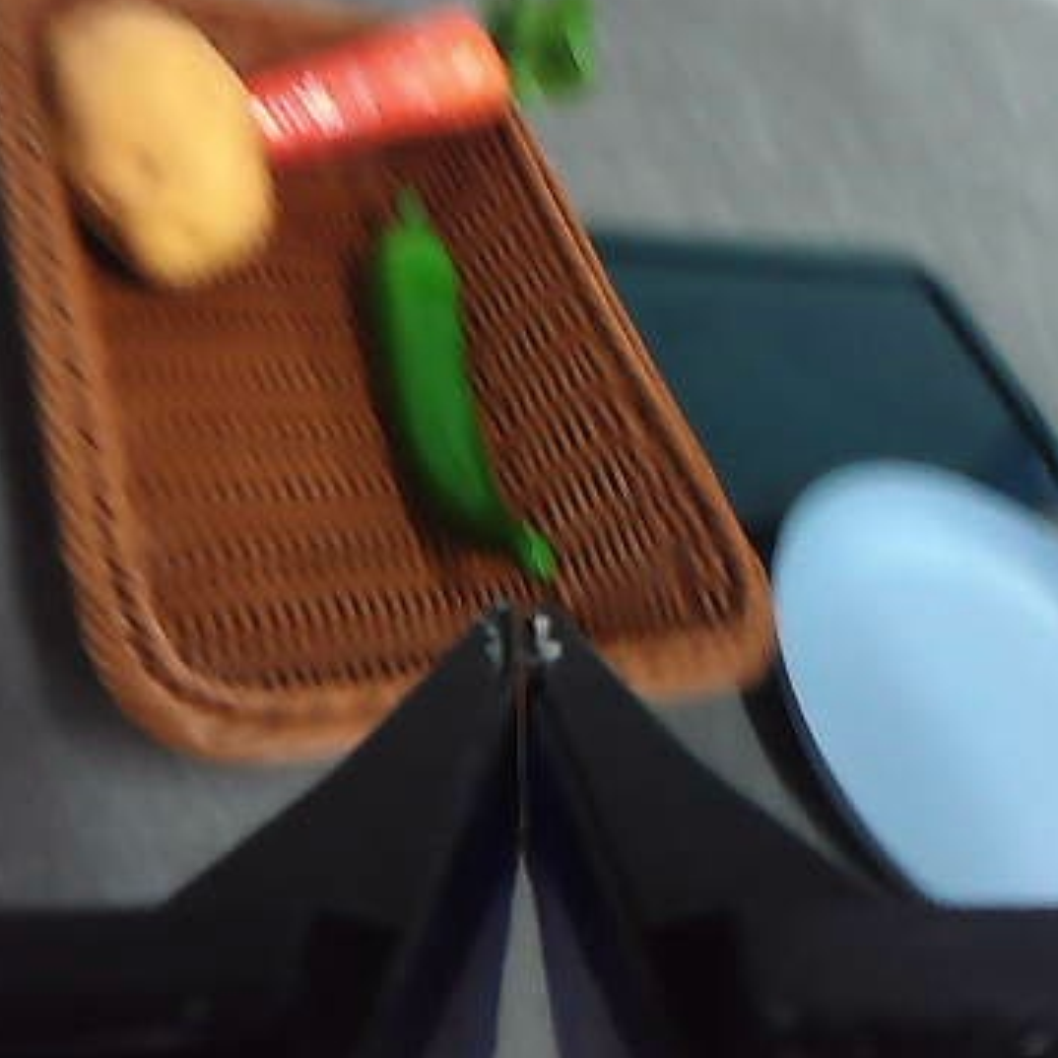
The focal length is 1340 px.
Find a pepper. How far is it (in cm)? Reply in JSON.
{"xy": [418, 276], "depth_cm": 44.0}
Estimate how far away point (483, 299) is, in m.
0.477
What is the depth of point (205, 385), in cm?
41.5
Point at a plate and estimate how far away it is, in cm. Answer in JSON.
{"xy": [1015, 734], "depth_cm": 49.0}
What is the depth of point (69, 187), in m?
0.402
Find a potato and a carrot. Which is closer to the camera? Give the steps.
Potato: at (166, 169), depth ≈ 39.5 cm
Carrot: at (424, 75), depth ≈ 47.2 cm
Comparison: 39.5 < 47.2
Answer: potato
